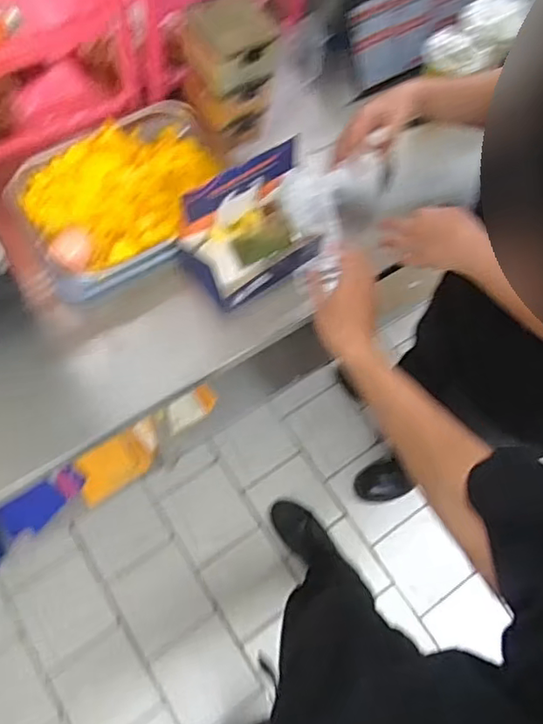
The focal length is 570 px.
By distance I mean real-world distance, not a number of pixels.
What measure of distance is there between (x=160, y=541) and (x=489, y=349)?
3.085ft

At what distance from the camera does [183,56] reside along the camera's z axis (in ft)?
2.615

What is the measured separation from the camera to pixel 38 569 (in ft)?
4.734

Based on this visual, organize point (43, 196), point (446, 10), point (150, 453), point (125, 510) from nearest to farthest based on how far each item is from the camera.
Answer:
point (43, 196), point (446, 10), point (150, 453), point (125, 510)

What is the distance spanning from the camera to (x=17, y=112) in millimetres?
842

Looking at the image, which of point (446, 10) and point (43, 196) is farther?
point (446, 10)

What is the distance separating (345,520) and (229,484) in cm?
32.8

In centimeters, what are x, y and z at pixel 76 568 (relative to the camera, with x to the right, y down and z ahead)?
(-49.7, 52.5, 145.7)

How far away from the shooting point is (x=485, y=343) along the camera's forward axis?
3.460ft

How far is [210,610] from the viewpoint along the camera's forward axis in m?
1.458

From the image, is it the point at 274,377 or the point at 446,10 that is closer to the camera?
the point at 446,10

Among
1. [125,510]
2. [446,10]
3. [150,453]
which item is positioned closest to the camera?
[446,10]

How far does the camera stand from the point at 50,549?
1454mm

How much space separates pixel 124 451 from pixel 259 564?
0.486m

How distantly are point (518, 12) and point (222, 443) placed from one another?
117.9 cm

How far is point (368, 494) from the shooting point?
1565mm

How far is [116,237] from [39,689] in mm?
1174

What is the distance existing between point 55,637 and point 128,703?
0.236 m

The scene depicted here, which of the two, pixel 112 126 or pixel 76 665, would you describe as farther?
pixel 76 665

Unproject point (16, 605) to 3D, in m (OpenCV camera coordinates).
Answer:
(-0.635, 0.604, 1.422)

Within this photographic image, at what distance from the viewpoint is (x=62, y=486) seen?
1345 millimetres

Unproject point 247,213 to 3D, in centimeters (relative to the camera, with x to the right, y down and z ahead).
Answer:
(-3.6, -22.1, 83.5)

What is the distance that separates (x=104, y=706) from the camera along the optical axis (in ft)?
4.498
